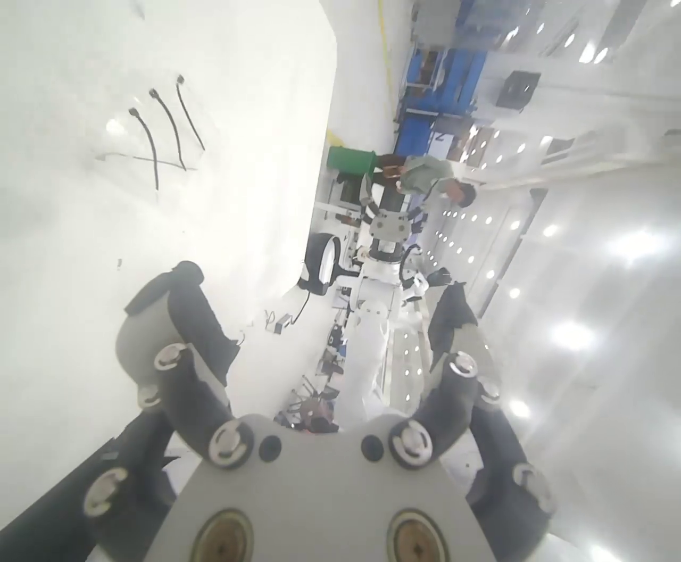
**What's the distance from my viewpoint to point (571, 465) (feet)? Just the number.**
11

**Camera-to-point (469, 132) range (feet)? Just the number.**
17

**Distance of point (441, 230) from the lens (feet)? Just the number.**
21

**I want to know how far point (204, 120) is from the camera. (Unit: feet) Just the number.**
1

